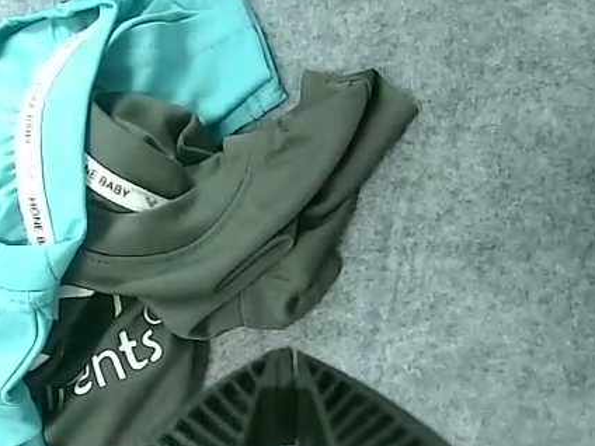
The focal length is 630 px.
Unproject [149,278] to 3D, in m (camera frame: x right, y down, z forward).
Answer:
(-0.059, 0.022, 0.256)

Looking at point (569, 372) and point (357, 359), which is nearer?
point (569, 372)

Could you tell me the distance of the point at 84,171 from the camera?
24.9 centimetres

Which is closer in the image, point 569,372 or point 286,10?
point 569,372

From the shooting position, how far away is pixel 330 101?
0.27 meters

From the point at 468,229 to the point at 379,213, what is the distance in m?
0.04

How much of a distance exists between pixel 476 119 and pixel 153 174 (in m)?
0.14

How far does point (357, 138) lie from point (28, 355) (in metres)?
0.16

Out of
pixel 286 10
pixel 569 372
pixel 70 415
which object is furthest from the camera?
pixel 286 10

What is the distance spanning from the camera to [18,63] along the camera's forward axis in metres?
0.28

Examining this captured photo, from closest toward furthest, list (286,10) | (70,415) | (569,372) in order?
(569,372), (70,415), (286,10)

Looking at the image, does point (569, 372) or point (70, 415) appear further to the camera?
point (70, 415)

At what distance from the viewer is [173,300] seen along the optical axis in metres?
0.26

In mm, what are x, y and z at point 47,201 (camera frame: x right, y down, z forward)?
(-95, -8, 248)

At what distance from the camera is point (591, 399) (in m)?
0.25

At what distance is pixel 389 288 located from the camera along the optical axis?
0.900 ft

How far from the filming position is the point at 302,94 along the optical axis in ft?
0.94

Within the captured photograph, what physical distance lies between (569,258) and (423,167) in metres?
0.07

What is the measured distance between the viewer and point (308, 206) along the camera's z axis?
0.27 meters

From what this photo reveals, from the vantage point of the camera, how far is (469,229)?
0.27m

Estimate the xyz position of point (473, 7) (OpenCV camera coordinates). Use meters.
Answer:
(0.077, -0.093, 0.278)

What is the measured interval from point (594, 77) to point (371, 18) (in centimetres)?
10.0

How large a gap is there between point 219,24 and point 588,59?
0.16 metres
